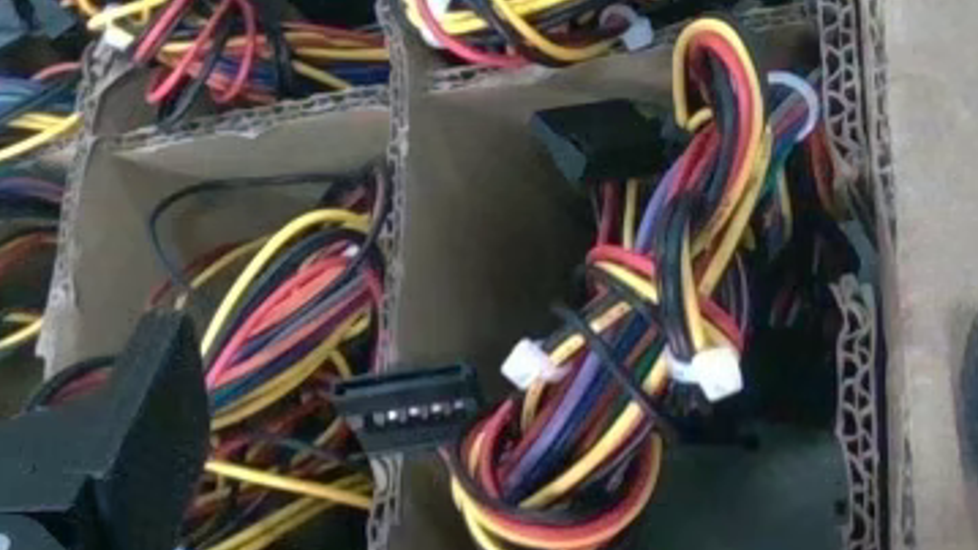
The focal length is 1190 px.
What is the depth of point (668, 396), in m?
0.140
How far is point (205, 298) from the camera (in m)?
0.247
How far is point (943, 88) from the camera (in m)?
0.161
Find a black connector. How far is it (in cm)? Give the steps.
Pixel: (407, 412)
Edges: (348, 419), (482, 400)
Size in the image = sqrt((482 - 348)^2 + (419 - 400)^2) = 135 px
Physical size ≈ 2.2 cm
Distance from the camera = focal length * physical size / size in the image = 1190 * 2.2 / 135 = 19.4 cm
